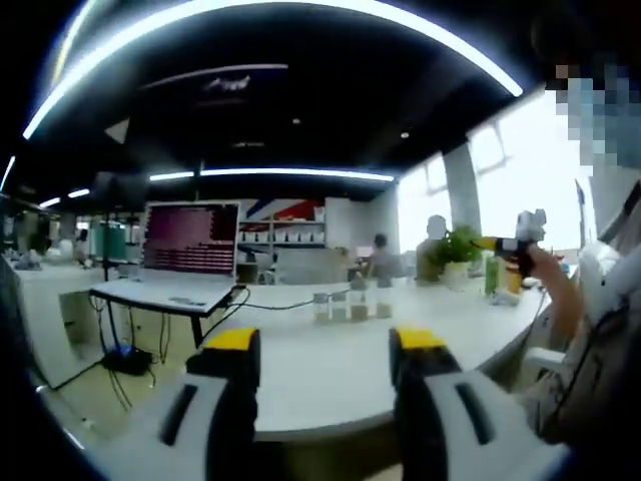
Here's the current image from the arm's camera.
(1) Judging from the image, how far is the open laptop at <190, 238> from the long white table at <300, 371> (metres)? Leave out the unit.
Solution: 0.48
(2) Estimate how far from the lens the green bottle at <491, 273> is. Use metres. Leave out the unit.
Solution: 0.65
(3) Estimate depth: the long white table at <300, 371>. Use metres. Leave out the unit.
Solution: 0.31
